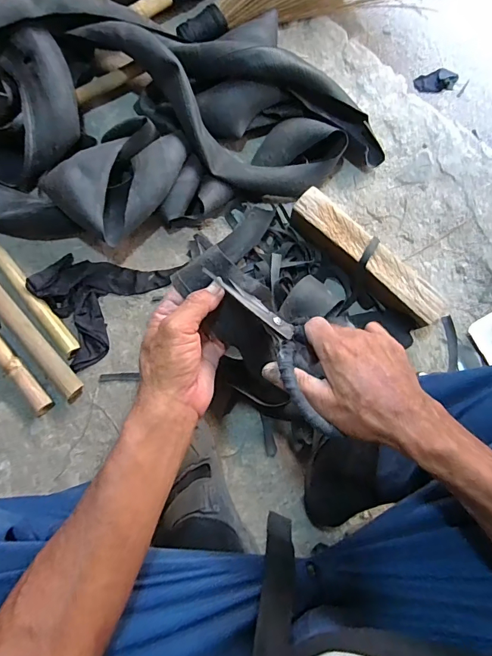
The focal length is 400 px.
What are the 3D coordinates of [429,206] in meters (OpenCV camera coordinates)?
(0.364, -0.243, 0.746)

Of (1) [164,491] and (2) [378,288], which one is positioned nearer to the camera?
(1) [164,491]

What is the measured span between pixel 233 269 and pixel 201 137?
1.392 feet

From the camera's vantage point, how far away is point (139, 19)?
74.4 centimetres

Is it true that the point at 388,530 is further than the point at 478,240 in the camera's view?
No

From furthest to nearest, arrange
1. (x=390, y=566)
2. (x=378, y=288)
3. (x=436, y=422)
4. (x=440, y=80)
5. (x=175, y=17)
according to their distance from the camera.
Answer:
1. (x=440, y=80)
2. (x=175, y=17)
3. (x=378, y=288)
4. (x=390, y=566)
5. (x=436, y=422)

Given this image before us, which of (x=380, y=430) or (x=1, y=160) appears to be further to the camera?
(x=1, y=160)

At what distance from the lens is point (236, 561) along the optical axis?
0.417 m

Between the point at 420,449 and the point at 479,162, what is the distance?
70.3 centimetres

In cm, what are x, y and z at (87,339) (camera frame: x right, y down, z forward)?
(-26.9, 1.5, 70.6)

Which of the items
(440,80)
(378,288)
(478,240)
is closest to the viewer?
(378,288)

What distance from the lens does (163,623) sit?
37.9 cm

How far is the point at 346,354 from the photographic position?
359mm

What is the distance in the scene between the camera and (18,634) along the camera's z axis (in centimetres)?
28.1

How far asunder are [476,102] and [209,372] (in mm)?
1320

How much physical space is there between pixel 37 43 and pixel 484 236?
91.1 cm

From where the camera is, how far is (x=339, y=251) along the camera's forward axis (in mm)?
676

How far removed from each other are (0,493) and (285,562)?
1.601ft

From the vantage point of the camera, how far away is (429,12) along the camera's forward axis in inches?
48.06

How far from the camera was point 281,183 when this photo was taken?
2.333 ft

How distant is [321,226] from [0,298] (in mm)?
560

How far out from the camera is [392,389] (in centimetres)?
34.1

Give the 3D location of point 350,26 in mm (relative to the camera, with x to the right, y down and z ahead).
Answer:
(292, -845, 1012)
